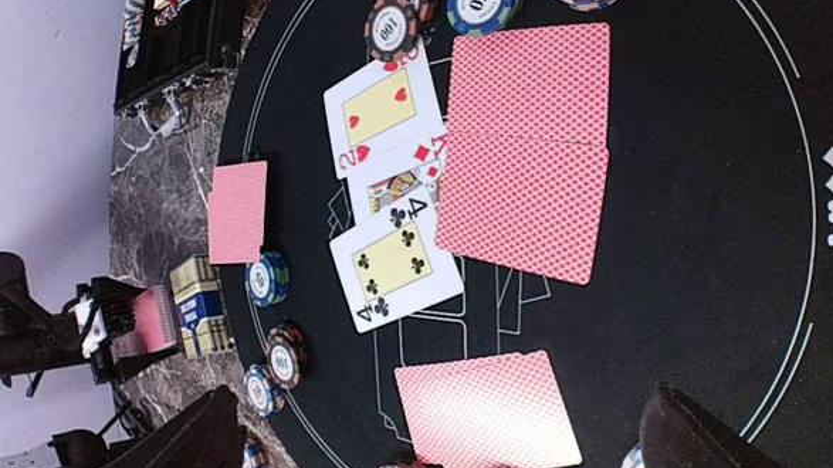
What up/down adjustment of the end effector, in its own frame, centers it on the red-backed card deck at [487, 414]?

Down: 0.128 metres.

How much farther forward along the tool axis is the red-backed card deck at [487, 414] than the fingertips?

Roughly 0.097 metres.

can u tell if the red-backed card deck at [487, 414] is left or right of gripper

Right.

